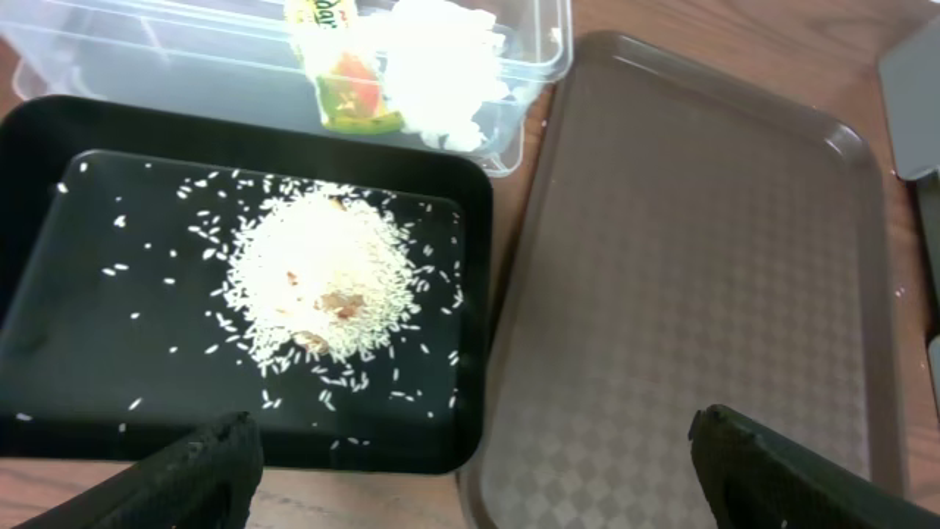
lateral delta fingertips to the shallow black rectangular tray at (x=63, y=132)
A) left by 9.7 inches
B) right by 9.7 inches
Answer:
A
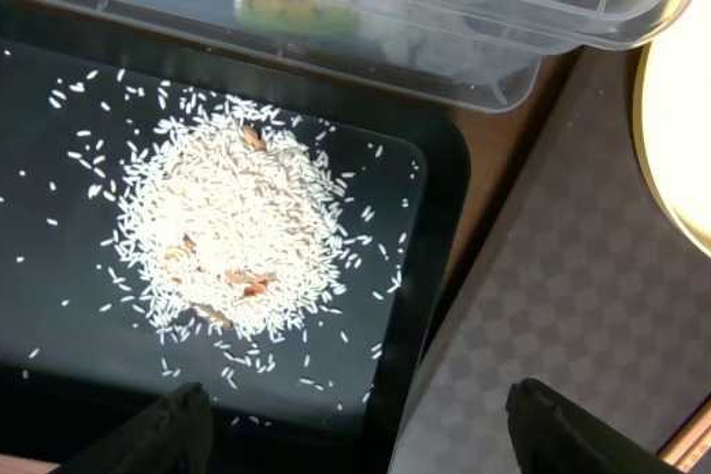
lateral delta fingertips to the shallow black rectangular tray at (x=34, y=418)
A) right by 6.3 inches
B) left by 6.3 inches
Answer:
B
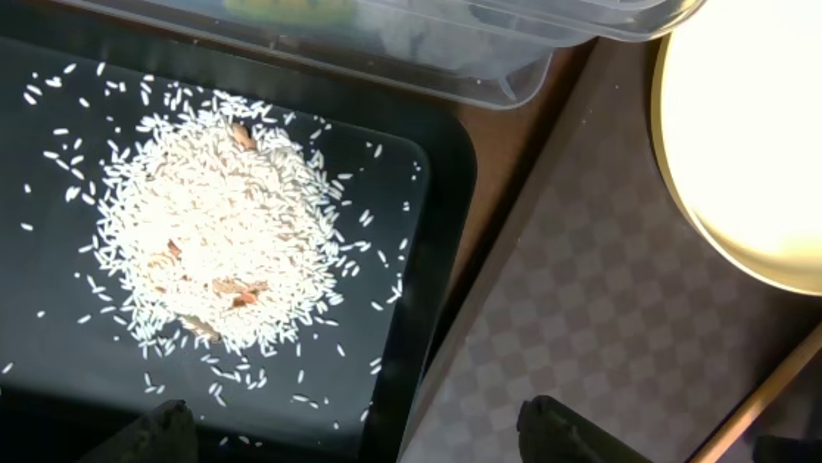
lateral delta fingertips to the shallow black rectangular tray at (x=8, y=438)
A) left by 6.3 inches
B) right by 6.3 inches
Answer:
A
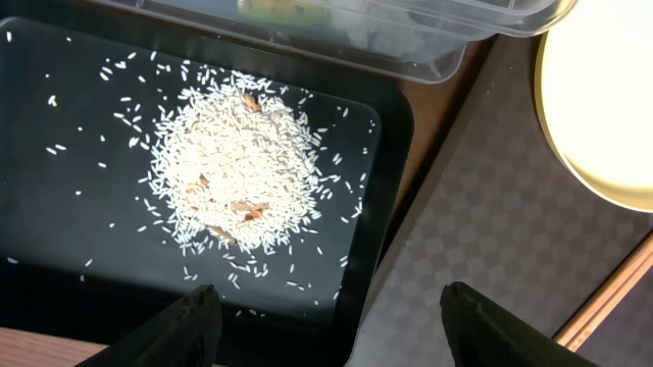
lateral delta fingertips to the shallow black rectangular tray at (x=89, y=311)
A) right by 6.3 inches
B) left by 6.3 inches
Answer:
B
